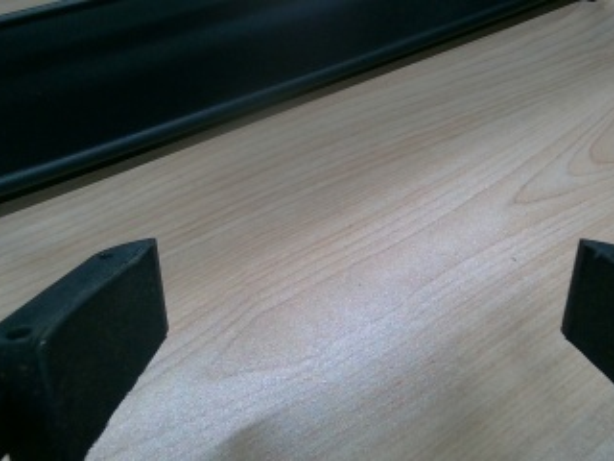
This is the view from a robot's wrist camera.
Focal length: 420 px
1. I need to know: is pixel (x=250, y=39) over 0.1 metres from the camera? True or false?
True
